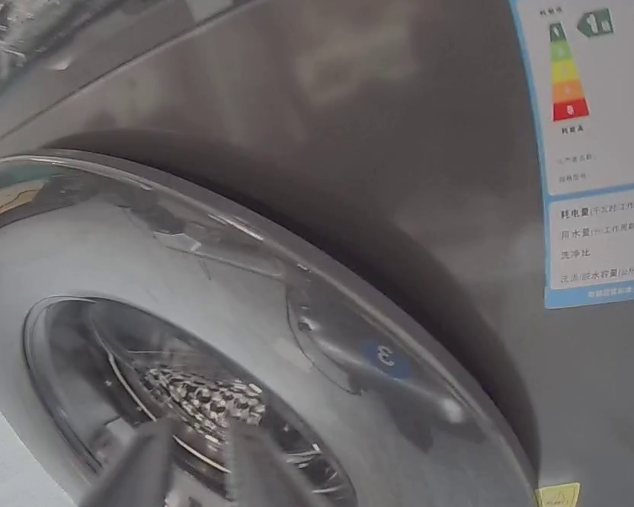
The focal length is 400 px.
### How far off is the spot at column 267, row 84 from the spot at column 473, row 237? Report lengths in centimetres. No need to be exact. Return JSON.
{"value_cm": 8}

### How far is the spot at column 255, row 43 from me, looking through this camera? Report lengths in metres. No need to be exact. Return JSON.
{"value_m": 0.11}

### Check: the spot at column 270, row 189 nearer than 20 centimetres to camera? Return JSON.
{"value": true}

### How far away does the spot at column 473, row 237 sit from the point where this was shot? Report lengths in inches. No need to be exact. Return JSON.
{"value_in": 5}

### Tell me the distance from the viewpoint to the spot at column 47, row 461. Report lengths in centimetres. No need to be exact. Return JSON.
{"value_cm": 34}

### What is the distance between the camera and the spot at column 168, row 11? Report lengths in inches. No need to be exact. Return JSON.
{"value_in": 4}

